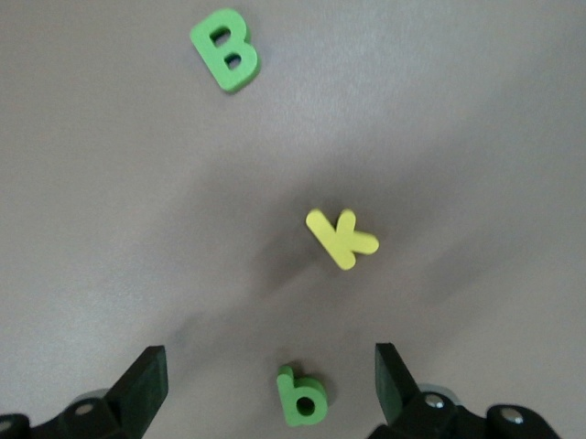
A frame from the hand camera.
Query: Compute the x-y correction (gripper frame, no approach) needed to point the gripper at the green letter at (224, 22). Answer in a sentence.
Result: To line the gripper up with the green letter at (224, 22) in its own frame, it should move 2.0 cm left and 14.8 cm up.
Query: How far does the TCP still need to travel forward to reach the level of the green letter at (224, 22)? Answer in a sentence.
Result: The approach-axis offset between the TCP and the green letter at (224, 22) is 1.0 cm.
